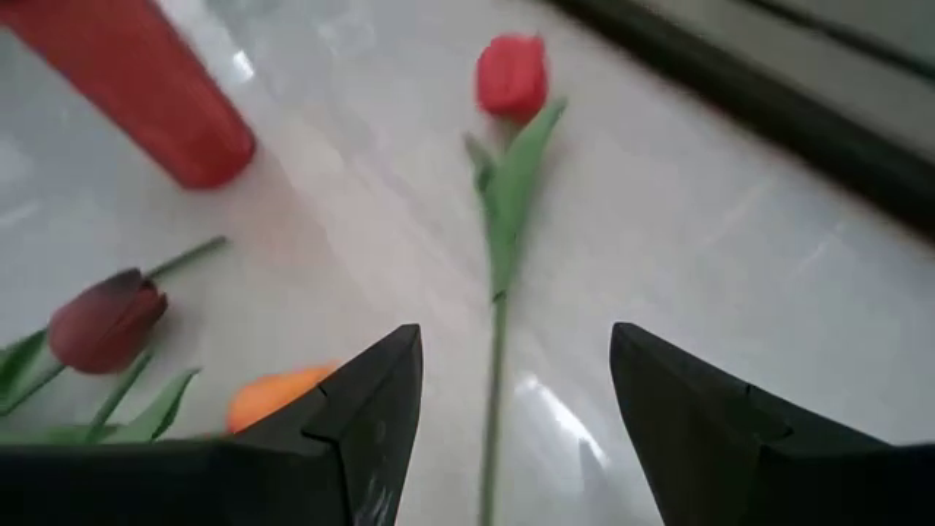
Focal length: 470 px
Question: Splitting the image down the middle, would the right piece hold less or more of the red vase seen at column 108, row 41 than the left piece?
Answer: Less

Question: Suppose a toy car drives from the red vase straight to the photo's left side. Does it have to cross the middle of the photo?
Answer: No

